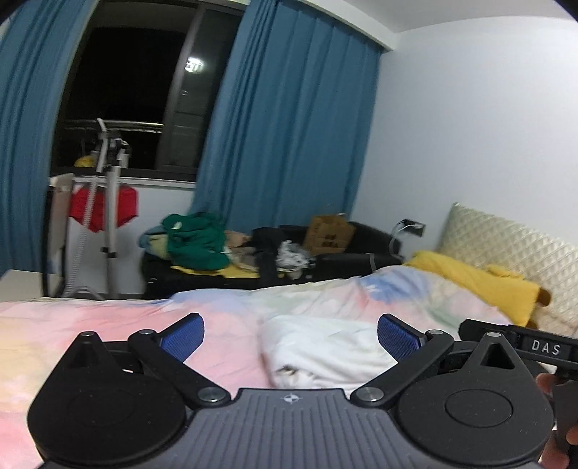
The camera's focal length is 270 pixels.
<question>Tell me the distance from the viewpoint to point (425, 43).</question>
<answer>Around 1686 mm.</answer>
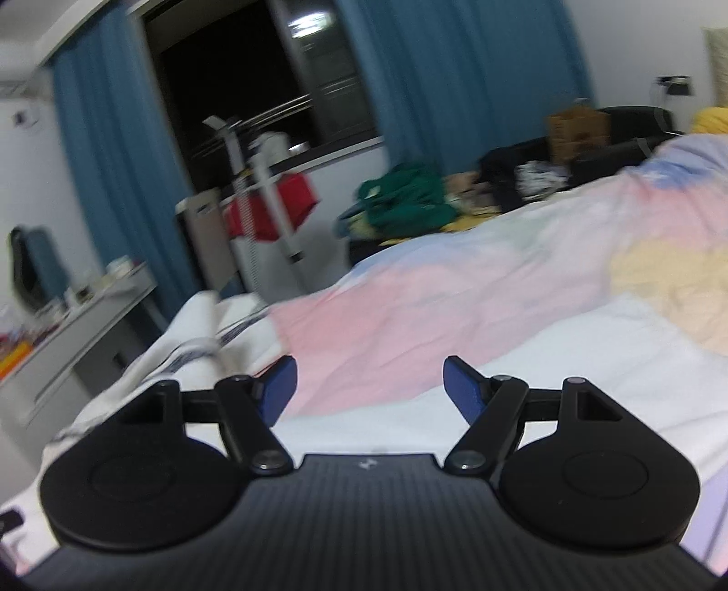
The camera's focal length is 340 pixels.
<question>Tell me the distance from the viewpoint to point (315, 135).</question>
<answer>Around 1883 mm.</answer>
